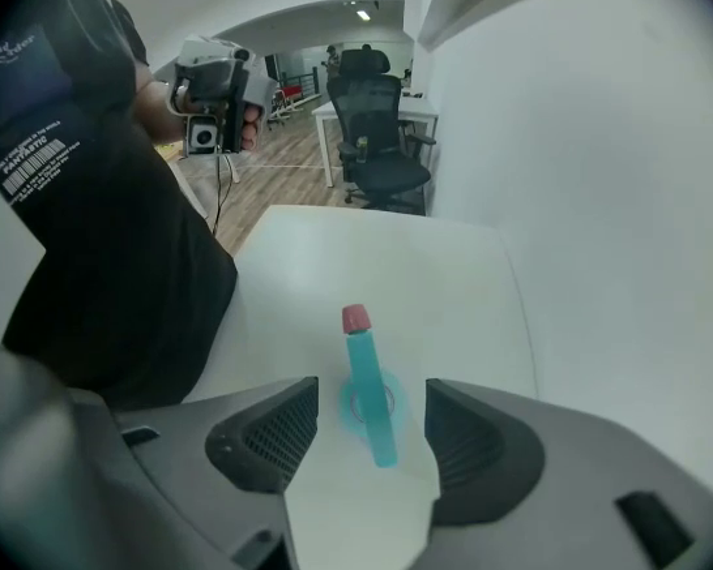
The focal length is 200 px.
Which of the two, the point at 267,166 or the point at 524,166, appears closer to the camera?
the point at 524,166

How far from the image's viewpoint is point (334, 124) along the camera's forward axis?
3182 millimetres

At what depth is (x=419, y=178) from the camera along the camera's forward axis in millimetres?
1162

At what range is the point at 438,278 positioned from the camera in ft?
1.155

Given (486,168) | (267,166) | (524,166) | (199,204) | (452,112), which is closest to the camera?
(524,166)

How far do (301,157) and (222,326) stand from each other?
2779mm

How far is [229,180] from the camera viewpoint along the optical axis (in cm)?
211.9

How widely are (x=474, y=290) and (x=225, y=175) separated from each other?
313.9 cm

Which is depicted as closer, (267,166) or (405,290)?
(405,290)

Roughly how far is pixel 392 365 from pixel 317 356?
0.377 ft

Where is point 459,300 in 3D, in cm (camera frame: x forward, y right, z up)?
(32.4, 18.2, -2.8)

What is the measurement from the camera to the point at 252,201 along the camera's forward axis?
1867 mm

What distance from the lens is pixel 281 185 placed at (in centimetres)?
198.6

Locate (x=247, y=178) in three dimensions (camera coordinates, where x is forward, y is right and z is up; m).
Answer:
(2.157, -1.393, 1.349)

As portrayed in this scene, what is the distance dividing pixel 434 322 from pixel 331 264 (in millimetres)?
222

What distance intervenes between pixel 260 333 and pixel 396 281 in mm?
260

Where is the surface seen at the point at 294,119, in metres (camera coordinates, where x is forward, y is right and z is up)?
(3.617, -1.457, 3.763)

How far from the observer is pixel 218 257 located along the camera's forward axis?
313 millimetres

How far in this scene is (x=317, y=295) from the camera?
1.159 ft

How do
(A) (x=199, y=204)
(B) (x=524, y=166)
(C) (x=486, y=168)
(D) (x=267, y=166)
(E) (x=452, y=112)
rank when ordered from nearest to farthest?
(B) (x=524, y=166) → (C) (x=486, y=168) → (E) (x=452, y=112) → (A) (x=199, y=204) → (D) (x=267, y=166)

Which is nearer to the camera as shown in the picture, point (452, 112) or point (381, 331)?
point (381, 331)

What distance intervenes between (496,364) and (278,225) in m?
0.540

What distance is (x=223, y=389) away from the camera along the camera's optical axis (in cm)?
27.2
